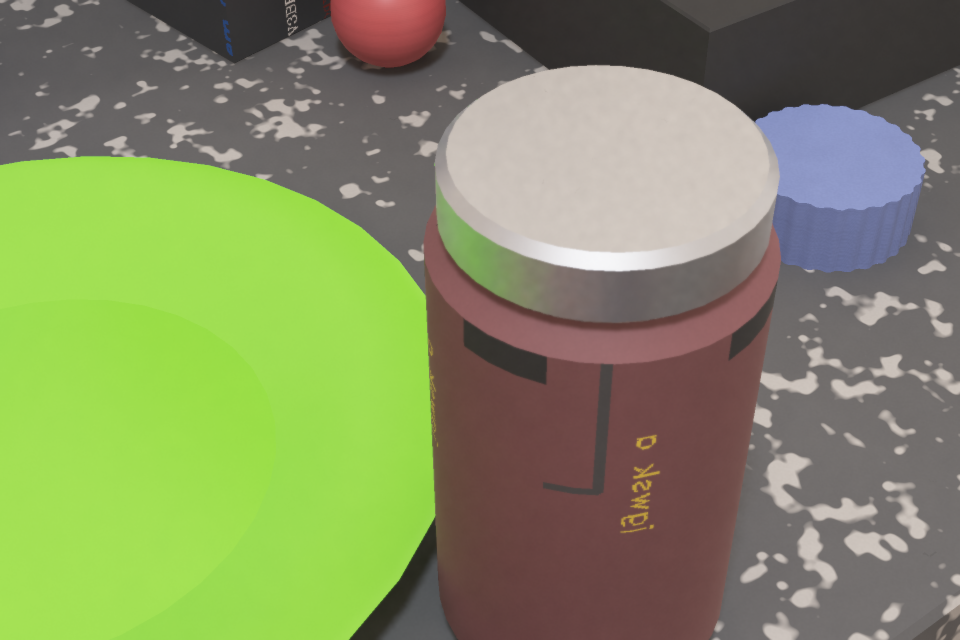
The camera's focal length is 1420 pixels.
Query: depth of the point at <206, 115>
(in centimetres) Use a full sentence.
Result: In camera coordinates, the point at <206, 115> has a depth of 47.8 centimeters.
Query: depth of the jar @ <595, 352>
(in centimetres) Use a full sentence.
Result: In camera coordinates, the jar @ <595, 352> has a depth of 23.6 centimeters.
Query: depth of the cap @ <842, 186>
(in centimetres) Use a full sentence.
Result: In camera coordinates, the cap @ <842, 186> has a depth of 40.8 centimeters.
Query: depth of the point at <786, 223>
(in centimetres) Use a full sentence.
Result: In camera coordinates, the point at <786, 223> has a depth of 41.0 centimeters.
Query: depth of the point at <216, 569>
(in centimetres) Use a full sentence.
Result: In camera coordinates, the point at <216, 569> has a depth of 33.0 centimeters.
